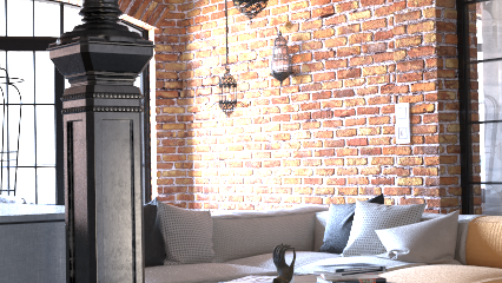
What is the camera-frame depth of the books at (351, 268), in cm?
461.1
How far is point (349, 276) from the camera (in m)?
4.620
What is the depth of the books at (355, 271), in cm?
461.1
